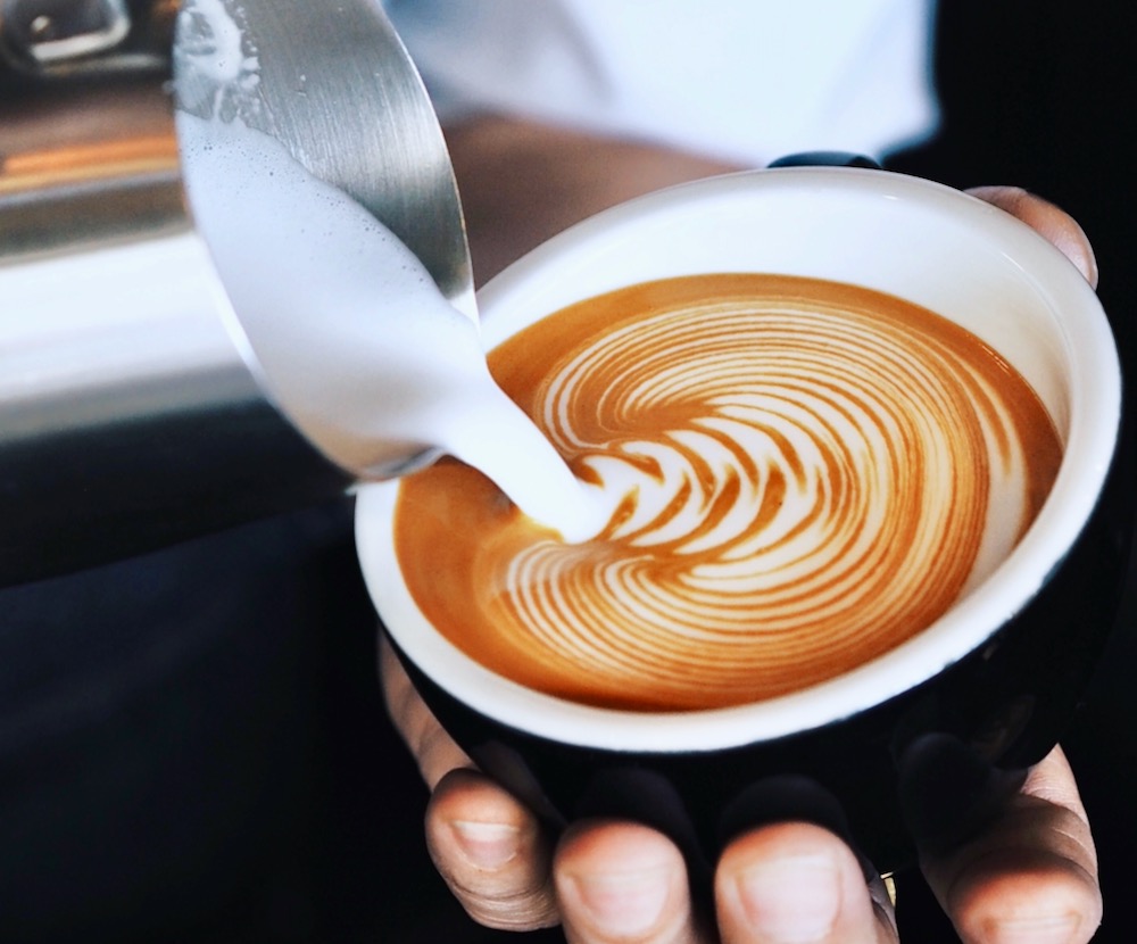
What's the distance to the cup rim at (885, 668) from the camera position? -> 0.234 meters
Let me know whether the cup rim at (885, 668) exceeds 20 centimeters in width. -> nope
